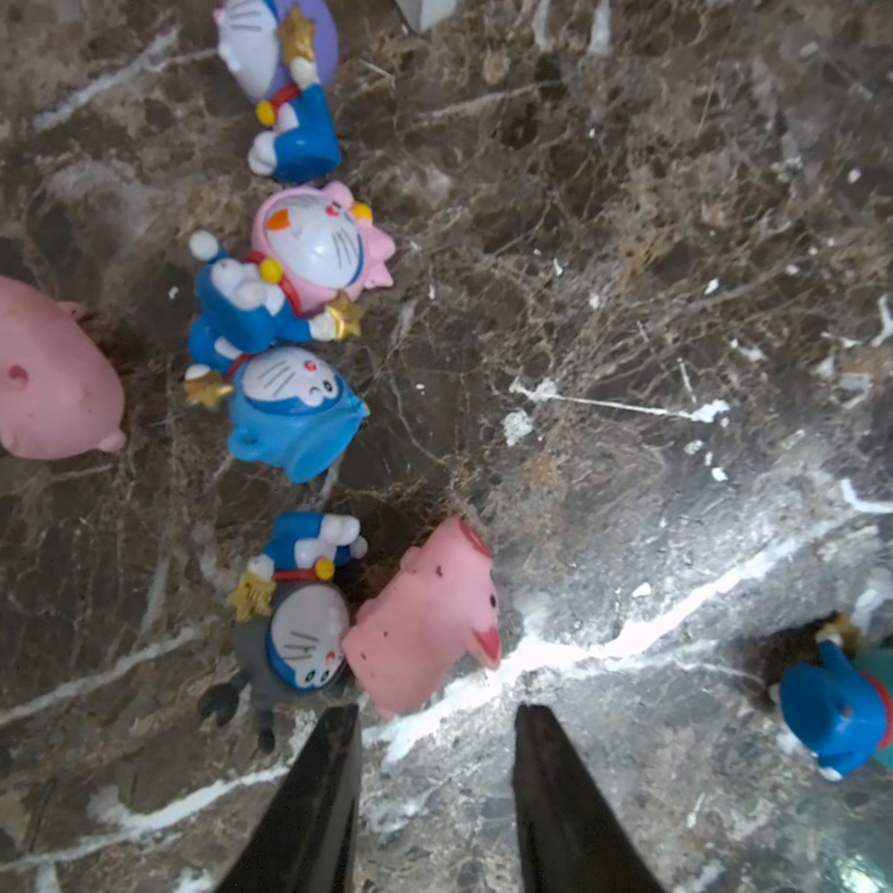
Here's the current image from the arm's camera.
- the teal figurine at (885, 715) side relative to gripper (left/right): right
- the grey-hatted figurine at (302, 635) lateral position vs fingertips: left by 3.1 cm
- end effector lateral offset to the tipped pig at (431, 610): left by 0.1 cm
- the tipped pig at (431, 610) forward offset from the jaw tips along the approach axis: 2.4 cm
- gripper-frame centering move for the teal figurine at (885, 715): right by 11.3 cm / down by 2.5 cm
